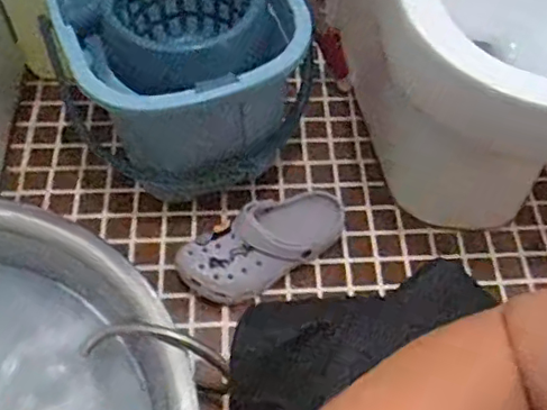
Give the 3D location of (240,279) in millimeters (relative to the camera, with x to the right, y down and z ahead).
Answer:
(-43, 98, 863)

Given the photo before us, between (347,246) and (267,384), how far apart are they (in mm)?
226

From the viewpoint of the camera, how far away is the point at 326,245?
92.5 centimetres

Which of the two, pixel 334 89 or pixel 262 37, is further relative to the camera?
pixel 334 89

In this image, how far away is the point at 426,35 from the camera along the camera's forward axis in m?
0.63

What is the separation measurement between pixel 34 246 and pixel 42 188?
0.20 m

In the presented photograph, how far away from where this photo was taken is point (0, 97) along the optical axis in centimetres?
104.4

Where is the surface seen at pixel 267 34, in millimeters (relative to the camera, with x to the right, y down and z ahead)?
(-7, -216, 804)

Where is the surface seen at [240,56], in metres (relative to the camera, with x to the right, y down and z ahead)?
(-0.043, -0.195, 0.841)

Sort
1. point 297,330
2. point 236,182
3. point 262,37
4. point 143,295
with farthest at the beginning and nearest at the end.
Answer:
point 236,182 → point 297,330 → point 262,37 → point 143,295

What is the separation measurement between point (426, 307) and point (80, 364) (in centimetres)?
46.5

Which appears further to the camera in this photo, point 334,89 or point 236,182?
point 334,89

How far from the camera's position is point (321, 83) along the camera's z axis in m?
1.09

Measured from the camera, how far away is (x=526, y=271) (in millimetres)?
920

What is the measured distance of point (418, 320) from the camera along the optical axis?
0.91 metres

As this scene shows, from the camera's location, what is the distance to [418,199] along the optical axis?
0.96m

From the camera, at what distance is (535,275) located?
950 millimetres

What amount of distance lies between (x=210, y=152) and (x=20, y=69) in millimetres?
338

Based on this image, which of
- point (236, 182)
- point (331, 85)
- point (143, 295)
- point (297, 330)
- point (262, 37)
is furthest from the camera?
point (331, 85)

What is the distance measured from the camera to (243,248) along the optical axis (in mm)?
869

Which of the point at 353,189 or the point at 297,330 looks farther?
the point at 353,189

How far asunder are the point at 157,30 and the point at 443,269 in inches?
20.36

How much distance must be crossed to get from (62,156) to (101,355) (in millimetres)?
362
